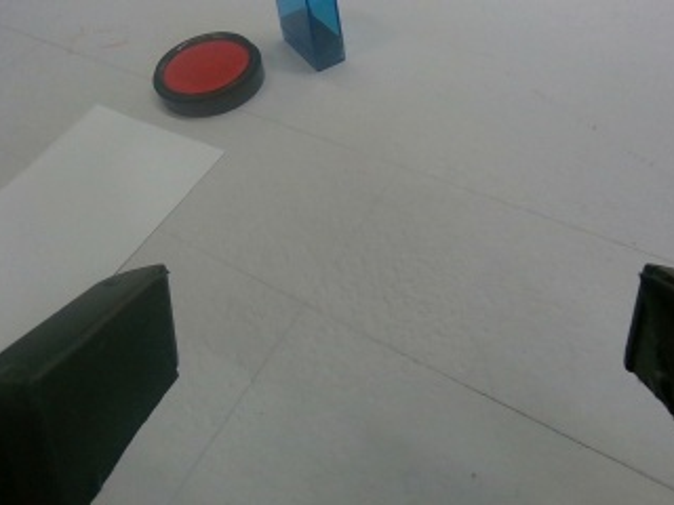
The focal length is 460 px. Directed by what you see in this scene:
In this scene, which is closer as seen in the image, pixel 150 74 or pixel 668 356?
pixel 668 356

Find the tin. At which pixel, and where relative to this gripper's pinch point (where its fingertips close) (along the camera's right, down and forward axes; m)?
(207, 70), offset (-0.094, -0.120, 0.176)

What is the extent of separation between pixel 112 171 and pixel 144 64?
0.102m

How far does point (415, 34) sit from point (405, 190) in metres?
0.137

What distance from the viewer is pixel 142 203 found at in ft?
0.821

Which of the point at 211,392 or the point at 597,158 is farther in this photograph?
the point at 597,158

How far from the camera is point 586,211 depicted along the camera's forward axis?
8.29 inches

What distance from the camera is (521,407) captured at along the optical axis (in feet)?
0.551

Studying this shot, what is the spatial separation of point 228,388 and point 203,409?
12mm

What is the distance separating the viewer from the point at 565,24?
29.1cm

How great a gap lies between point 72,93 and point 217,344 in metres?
0.225

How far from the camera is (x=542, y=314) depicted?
0.610 feet

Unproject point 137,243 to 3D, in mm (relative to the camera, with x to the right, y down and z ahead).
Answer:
(-100, -5, 235)

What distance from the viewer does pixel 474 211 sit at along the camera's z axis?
0.718ft

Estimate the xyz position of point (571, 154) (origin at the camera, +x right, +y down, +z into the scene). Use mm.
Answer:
(121, -51, 230)

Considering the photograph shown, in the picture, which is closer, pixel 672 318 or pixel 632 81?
pixel 672 318

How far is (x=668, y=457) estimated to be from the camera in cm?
15.2

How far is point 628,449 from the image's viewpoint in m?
0.155

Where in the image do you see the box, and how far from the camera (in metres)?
(312,32), 0.274 metres
